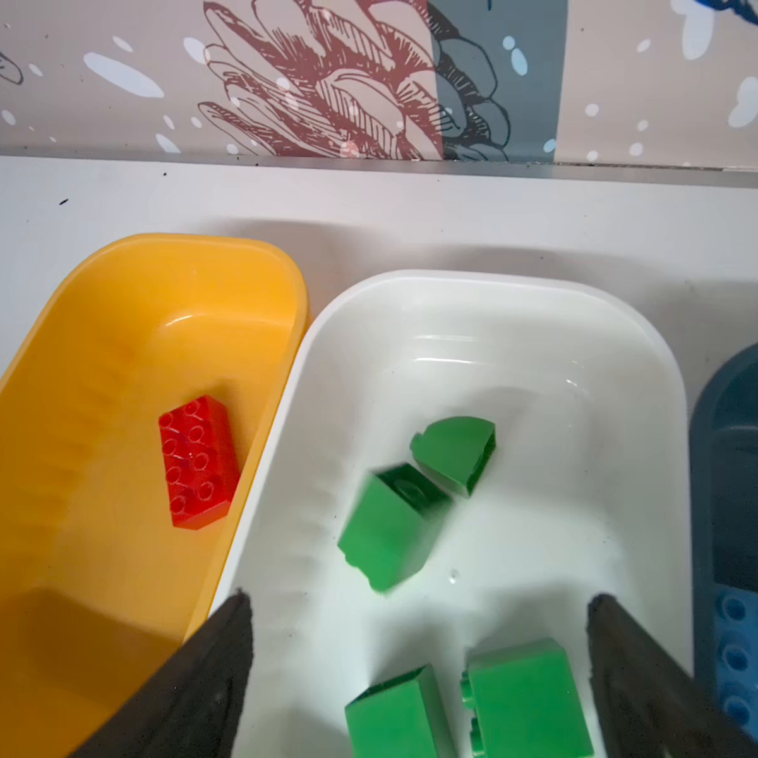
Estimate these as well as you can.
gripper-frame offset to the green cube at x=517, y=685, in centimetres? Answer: right: 3.8 cm / down: 8.3 cm / forward: 3.1 cm
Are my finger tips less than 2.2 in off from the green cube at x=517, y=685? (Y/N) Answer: N
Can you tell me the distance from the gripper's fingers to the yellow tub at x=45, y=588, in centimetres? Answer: 26.9 cm
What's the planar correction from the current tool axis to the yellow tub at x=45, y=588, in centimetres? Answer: left: 21.3 cm / down: 12.6 cm
